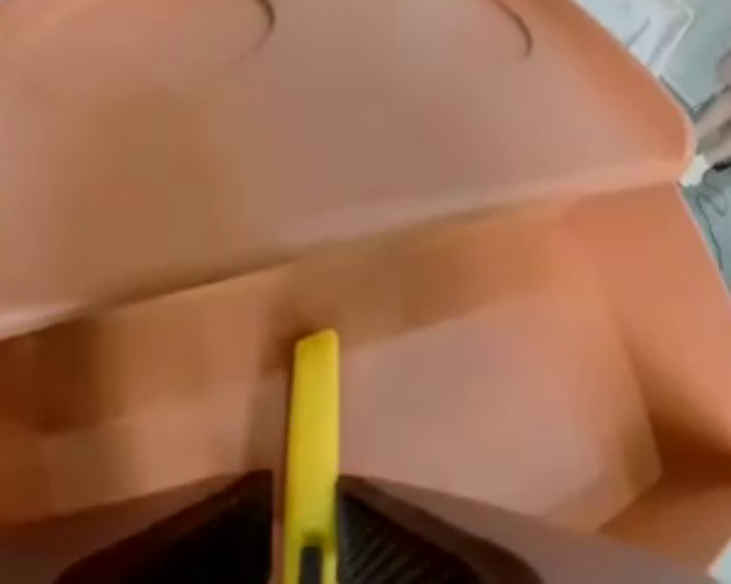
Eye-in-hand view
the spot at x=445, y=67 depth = 3.8 inches
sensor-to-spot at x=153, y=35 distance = 3.4 inches
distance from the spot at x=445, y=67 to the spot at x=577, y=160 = 1.7 inches
